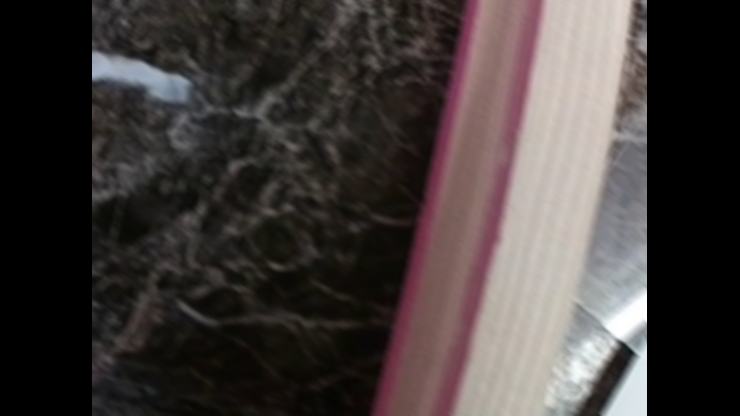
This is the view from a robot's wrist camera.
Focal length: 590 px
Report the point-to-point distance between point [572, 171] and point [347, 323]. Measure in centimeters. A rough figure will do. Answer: 4 cm
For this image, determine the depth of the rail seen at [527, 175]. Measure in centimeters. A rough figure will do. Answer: 8 cm
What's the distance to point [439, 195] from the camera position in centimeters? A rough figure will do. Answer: 9 cm
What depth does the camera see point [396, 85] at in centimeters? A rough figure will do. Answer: 9 cm
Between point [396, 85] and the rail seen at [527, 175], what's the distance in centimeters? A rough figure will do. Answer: 3 cm
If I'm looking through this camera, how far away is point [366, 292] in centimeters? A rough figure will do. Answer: 9 cm
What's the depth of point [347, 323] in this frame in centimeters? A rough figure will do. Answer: 9 cm
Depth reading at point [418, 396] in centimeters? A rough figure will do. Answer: 9 cm
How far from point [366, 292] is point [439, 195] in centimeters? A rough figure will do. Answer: 2 cm
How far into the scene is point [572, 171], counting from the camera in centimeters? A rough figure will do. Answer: 8 cm
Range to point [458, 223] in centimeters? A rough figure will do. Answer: 9 cm
